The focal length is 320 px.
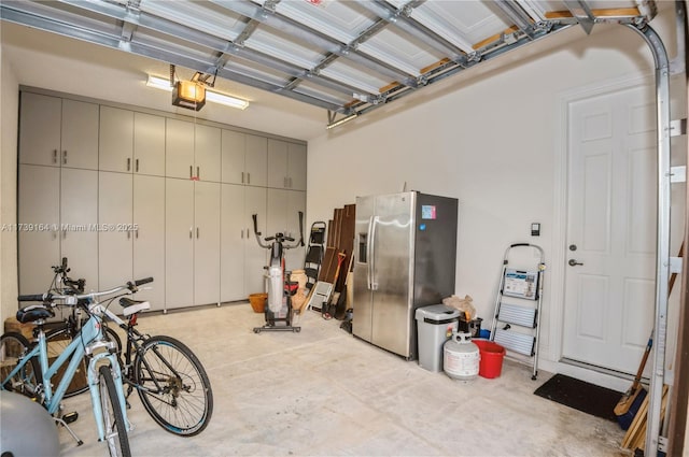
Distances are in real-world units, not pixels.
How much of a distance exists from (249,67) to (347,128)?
7.84 ft

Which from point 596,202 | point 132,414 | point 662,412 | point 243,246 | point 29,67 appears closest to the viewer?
point 662,412

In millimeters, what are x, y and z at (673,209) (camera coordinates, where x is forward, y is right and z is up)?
(2404, 2473, 146)

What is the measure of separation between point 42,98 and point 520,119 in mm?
5666

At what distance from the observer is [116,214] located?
4.52 metres

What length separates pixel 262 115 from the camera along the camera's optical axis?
492 cm

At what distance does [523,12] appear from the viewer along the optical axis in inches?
87.4

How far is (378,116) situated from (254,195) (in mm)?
2546

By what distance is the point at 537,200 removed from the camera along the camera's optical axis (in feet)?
10.1

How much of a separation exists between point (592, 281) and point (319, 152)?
4578 millimetres

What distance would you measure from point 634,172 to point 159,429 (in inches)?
159

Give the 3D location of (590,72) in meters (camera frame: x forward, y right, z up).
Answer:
(2.77, 2.13, 1.35)

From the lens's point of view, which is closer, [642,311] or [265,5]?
[265,5]

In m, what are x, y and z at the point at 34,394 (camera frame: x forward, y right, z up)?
(1.99, -1.92, -1.03)

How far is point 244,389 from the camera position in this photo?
264 centimetres

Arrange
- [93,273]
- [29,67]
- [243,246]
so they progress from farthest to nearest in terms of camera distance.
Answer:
[243,246], [93,273], [29,67]

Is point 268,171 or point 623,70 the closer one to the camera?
point 623,70

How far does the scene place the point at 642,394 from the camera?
224 cm

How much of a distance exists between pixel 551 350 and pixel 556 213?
1.27 m

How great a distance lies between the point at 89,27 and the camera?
239 cm

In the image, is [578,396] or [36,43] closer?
[578,396]

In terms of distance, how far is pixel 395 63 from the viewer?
2941 mm

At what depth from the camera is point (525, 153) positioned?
316cm
